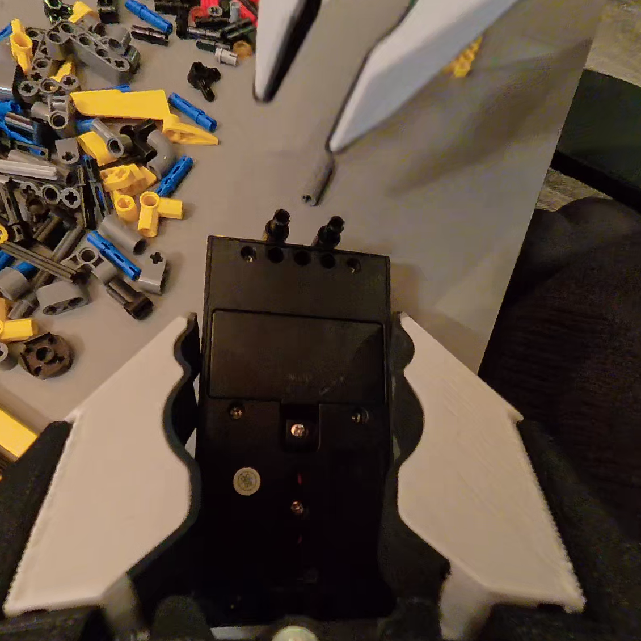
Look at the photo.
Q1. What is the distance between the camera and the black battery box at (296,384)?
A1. The camera is 12.7 cm from the black battery box at (296,384).

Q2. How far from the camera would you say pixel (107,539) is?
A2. Roughly 6.4 cm.

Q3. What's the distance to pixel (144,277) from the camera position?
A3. Close to 16.5 cm.

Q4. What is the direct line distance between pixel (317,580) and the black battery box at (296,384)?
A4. Approximately 5.2 cm.

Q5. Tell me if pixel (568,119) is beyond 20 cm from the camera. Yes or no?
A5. yes

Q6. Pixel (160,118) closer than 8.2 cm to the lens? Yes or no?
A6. no

